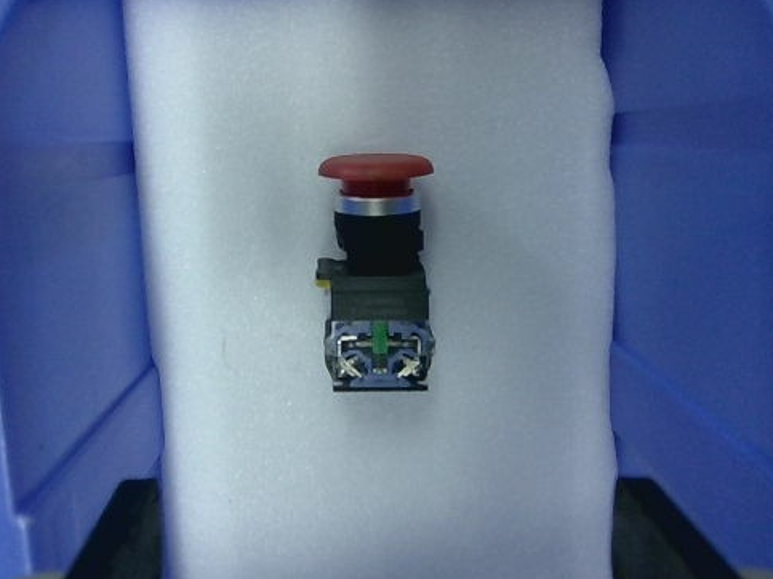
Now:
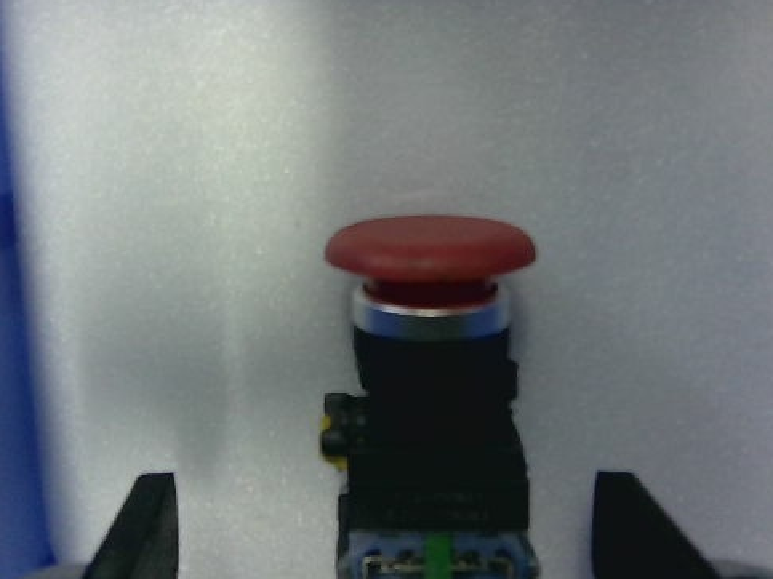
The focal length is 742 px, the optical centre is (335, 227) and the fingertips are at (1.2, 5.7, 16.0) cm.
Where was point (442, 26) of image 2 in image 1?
[386, 44]
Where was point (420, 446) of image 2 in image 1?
[370, 275]
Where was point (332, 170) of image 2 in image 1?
[322, 128]
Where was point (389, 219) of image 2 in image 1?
[355, 154]
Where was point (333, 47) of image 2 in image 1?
[323, 56]
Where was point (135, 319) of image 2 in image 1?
[204, 215]
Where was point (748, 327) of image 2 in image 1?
[565, 219]
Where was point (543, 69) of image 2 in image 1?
[444, 69]
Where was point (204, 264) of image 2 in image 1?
[247, 183]
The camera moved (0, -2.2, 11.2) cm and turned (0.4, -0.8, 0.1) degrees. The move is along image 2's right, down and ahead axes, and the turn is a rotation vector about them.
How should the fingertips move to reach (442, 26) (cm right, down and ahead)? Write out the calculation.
Same point in image 1: (386, 44)
Lens distortion: small
Corrected for the turn = (386, 44) rotated by (-0.4, 0.8, -0.1) degrees = (396, 49)
Disparity in x = 396 − 442 = -46 px
Pixels from centre = 396 − 335 = 61 px
Depth = (focal length × move right − pixels from centre × move ahead) ÷ disparity = (742 × 0 − 61 × 11.2) ÷ (-46) = (0 − 683.2) ÷ (-46) = -683.2 ÷ (-46) = 14.9 cm
Right of the camera = (x − centre x) × depth ÷ focal length = (442 − 335) × 14.9 ÷ 742 = 2.1 cm
Down from the camera = (y − centre y) × depth ÷ focal length = (26 − 227) × 14.9 ÷ 742 = -4.0 cm
From the fingertips = (right, down, depth) − fingertips = (2.1, -4.0, 14.9) − (1.2, 5.7, 16.0) = (0.9, -9.7, -1.1) cm
Between the fingers? no
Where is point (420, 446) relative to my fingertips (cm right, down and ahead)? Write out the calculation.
Same point in image 1: (370, 275)
Lens distortion: small
Corrected for the turn = (370, 275) rotated by (-0.4, 0.8, -0.1) degrees = (380, 280)
Disparity in y = 280 − 446 = -166 px
Pixels from centre = 280 − 227 = 53 px
Depth = (focal length × move down − pixels from centre × move ahead) ÷ disparity = (742 × (-2.2) − 53 × 11.2) ÷ (-166) = (-1632.4 − 593.6) ÷ (-166) = -2226 ÷ (-166) = 13.4 cm
Right of the camera = (x − centre x) × depth ÷ focal length = (420 − 335) × 13.4 ÷ 742 = 1.5 cm
Down from the camera = (y − centre y) × depth ÷ focal length = (446 − 227) × 13.4 ÷ 742 = 4.0 cm
From the fingertips = (right, down, depth) − fingertips = (1.5, 4.0, 13.4) − (1.2, 5.7, 16.0) = (0.3, -1.7, -2.6) cm
Between the fingers? no
